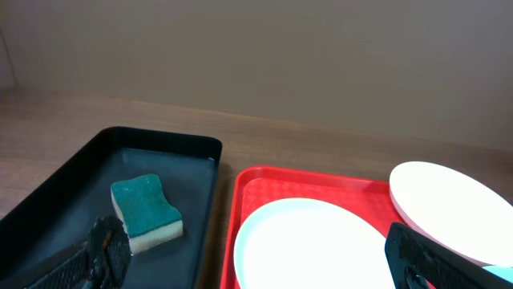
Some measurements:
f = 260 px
Input: how far left or right do the fingers have to go to be in line with the tray at <46, 224>
I need it in inches. Count right as positive.
Output: -8.9
Input: Does the sponge at <150, 217> lie closer than 4 inches to the tips of the claw? Reply YES or NO.
Output: NO
